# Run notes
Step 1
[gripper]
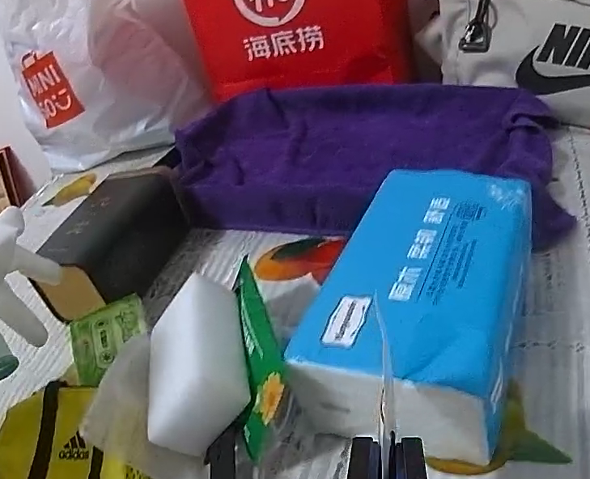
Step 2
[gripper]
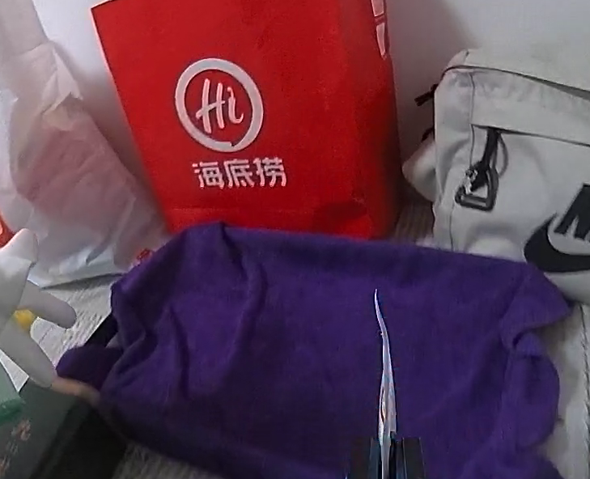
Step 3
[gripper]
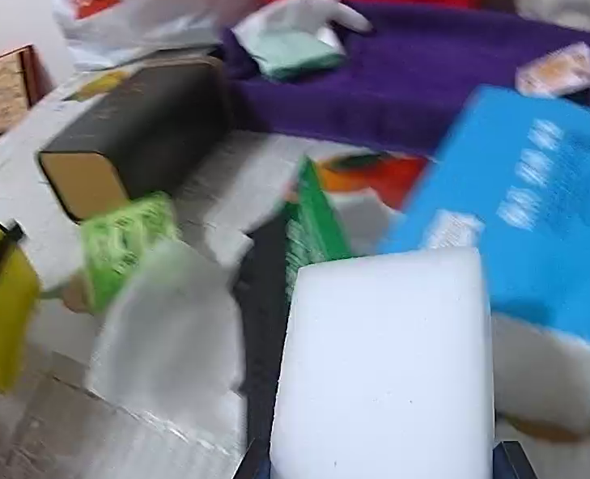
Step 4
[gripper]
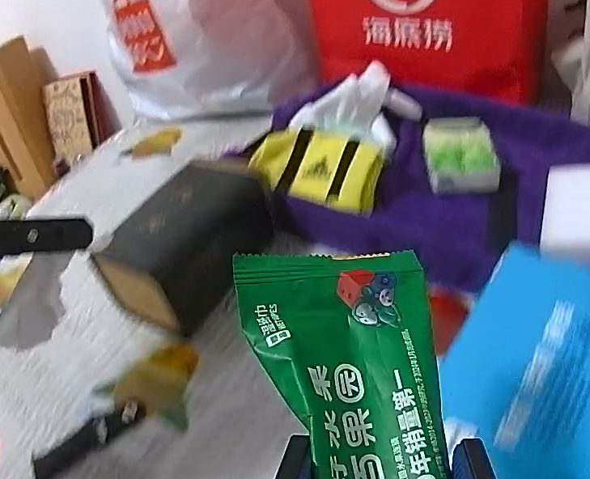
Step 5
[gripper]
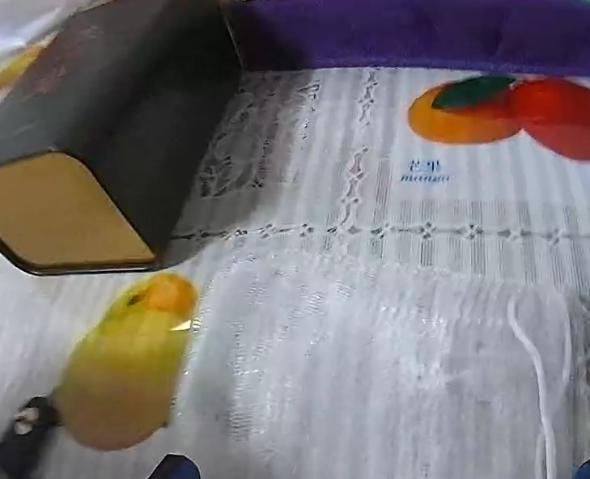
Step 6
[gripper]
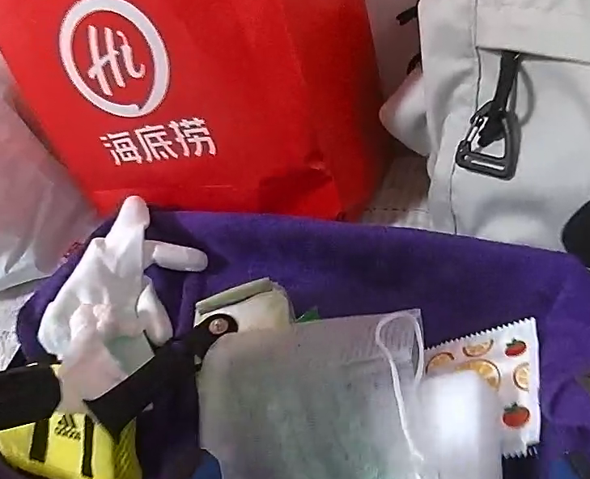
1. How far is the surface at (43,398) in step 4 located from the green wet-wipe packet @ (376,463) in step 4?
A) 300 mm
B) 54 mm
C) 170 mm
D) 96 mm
A
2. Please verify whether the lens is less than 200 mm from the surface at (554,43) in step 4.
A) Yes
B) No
B
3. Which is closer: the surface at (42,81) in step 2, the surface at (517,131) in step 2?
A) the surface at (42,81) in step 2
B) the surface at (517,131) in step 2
B
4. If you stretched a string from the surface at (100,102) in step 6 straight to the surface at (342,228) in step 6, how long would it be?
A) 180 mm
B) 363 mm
A
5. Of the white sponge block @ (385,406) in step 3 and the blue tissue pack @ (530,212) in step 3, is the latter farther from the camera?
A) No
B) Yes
B
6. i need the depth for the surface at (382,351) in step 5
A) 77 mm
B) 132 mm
B
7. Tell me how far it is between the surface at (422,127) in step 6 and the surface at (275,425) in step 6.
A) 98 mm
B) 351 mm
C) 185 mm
C
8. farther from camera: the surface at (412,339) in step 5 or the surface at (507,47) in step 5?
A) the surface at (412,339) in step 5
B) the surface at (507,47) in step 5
B
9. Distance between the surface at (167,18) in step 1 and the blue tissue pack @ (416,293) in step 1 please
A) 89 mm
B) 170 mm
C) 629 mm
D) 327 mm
C
